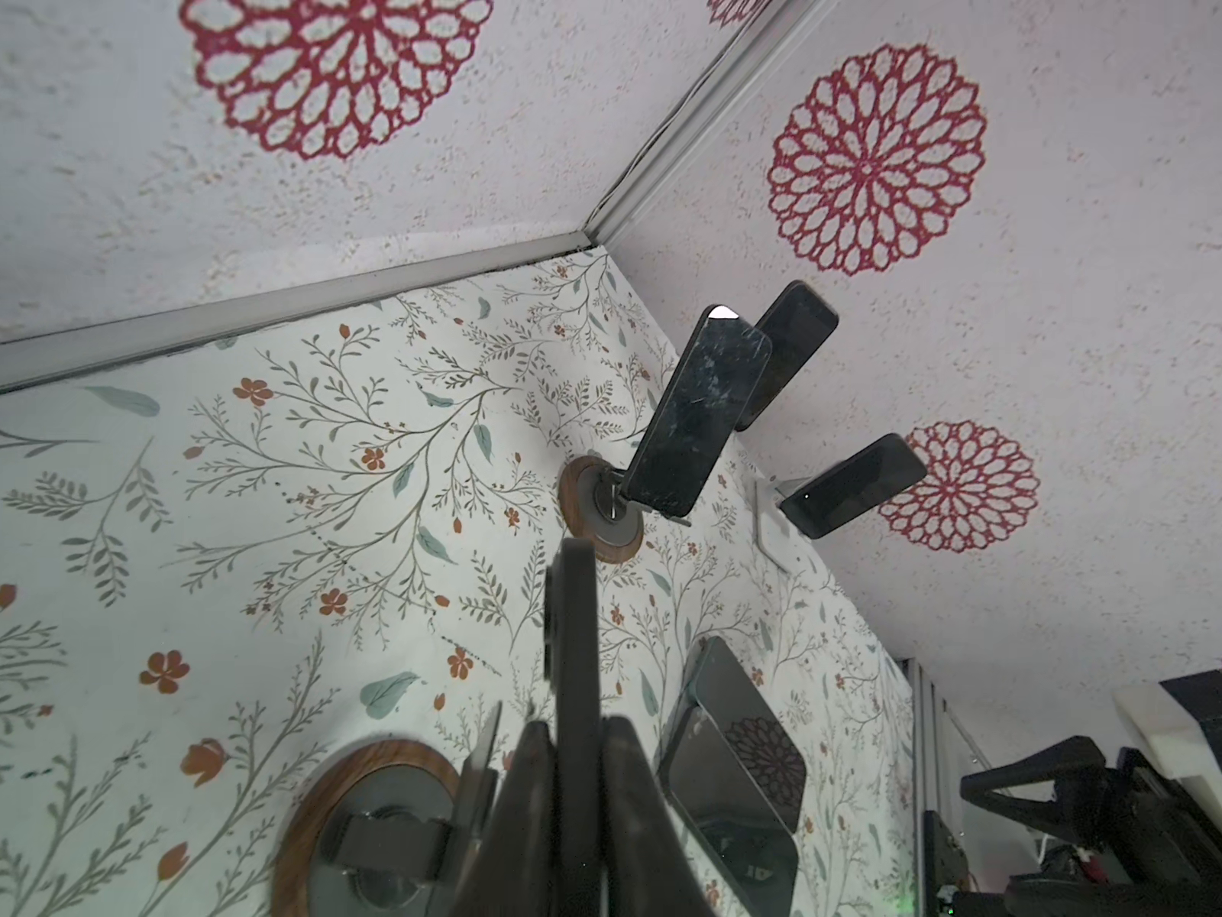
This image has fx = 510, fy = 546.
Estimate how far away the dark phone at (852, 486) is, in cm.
60.3
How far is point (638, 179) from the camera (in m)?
0.664
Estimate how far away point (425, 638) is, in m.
0.304
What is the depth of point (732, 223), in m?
0.657
